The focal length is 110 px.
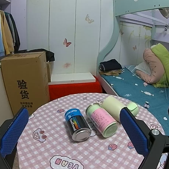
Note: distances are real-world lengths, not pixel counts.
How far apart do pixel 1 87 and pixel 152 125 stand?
126.7cm

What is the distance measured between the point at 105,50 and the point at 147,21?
3.468ft

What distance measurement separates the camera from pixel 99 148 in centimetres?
32.6

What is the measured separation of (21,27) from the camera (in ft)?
4.337

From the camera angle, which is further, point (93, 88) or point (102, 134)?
point (93, 88)

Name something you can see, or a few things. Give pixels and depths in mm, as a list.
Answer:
- brown cardboard box [26,83]: 1042 mm

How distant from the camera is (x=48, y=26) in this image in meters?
1.476

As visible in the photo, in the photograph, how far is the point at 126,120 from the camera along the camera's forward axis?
99mm

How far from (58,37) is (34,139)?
1.549 metres

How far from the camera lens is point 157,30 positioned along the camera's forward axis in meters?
1.716

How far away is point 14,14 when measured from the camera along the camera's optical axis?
1186 millimetres

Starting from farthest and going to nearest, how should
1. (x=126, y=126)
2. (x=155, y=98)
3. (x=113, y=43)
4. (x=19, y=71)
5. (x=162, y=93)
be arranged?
(x=113, y=43) → (x=162, y=93) → (x=155, y=98) → (x=19, y=71) → (x=126, y=126)

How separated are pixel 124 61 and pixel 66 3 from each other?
1.386 metres

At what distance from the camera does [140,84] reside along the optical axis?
1442 millimetres

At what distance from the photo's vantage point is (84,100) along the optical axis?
58.3cm

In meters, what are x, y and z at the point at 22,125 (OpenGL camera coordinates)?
(-0.057, -0.040, -0.092)

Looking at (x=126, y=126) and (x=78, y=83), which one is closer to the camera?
(x=126, y=126)

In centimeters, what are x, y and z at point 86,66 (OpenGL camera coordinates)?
(3.0, 29.7, -187.3)
